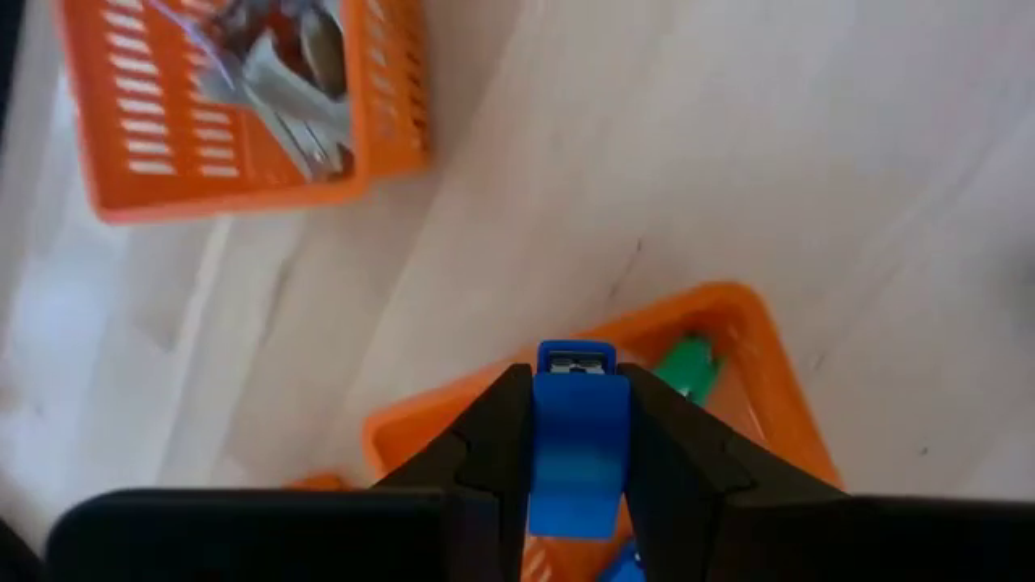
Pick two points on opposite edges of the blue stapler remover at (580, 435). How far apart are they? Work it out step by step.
Actual span ≈ 3.6 cm
Endpoints: (576, 538), (584, 339)
Span in pixels = sqrt((584 - 576)^2 + (538 - 339)^2) = 199 px
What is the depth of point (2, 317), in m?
0.30
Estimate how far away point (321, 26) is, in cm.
16.4
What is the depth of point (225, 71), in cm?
16.9
